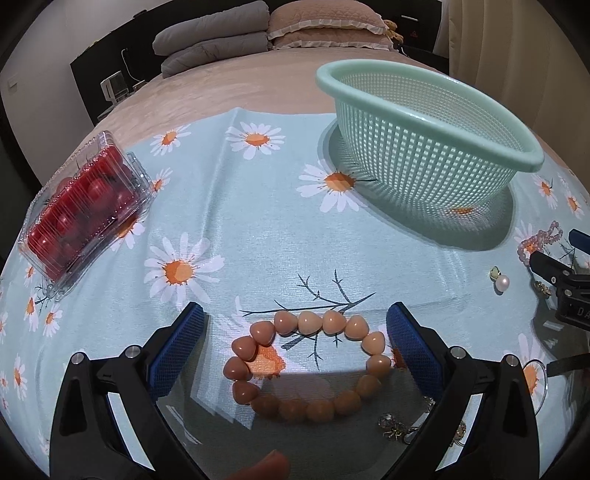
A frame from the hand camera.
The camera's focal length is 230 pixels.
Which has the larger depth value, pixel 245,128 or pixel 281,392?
pixel 245,128

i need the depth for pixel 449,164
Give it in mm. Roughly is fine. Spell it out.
one hundred millimetres

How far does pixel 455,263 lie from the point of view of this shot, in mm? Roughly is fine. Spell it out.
one hundred twenty-three millimetres

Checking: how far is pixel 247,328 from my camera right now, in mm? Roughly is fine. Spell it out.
one hundred eight millimetres

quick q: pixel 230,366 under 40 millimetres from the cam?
no

